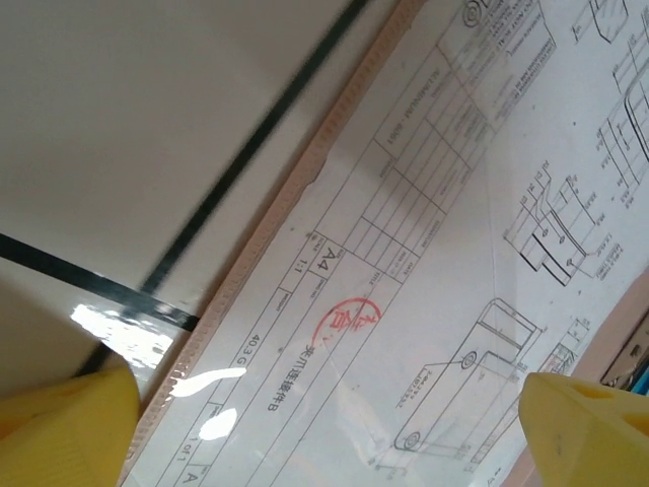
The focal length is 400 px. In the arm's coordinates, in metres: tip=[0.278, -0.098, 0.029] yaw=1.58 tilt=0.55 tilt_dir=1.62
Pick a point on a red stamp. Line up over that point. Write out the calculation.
Red stamp: pixel (357, 314)
Spot straight below the gripper: (286, 341)
Error right in the picture ≈ 0.023 m
Error up in the picture ≈ 0.002 m
Picture right, in the arm's axes = (cos(yaw), sin(yaw)) = (cos(1.58), sin(1.58)) = (-0.009, 1.000)
Picture up, in the arm's axes = (-sin(yaw), cos(yaw)) = (-1.000, -0.009)
Move = error right × picture right + error up × picture up = 0.023 × (-0.009, 1.000) + 0.002 × (-1.000, -0.009) = (-0.002, 0.023) m
Goal = tip + move = (0.278, -0.098) + (-0.002, 0.023) = (0.276, -0.075) m
Length of the move = √((-0.002)² + 0.023²) = 0.023 m
Lined up before moving (within 0.02 m)? 0.023 ≥ 0.02, so no
